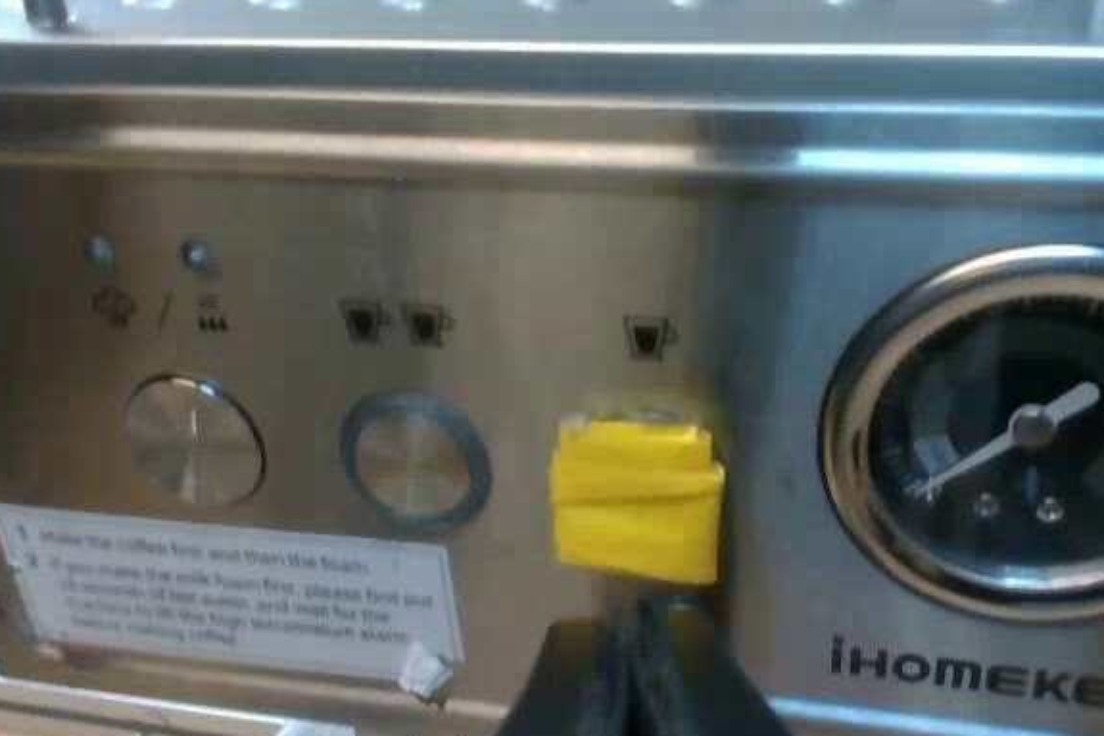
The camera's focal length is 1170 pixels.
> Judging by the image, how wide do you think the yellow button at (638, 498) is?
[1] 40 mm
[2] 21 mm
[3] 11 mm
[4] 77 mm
[2]
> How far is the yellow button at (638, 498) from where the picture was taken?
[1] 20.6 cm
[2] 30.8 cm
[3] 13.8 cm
[3]
